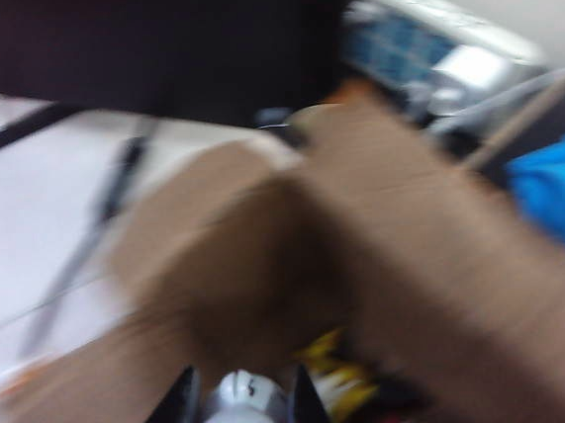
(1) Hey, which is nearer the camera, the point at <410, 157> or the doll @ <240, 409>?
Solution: doll @ <240, 409>
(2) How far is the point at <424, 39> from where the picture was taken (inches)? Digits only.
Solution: 15.3
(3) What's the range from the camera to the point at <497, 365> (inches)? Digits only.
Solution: 6.3
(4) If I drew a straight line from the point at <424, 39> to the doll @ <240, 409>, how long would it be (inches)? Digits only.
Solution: 14.8
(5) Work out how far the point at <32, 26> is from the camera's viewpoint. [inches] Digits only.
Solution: 12.9
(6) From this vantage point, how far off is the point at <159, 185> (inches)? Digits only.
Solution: 9.7
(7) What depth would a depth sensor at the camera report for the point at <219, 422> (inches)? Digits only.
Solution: 3.5
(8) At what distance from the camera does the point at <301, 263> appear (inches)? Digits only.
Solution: 11.3
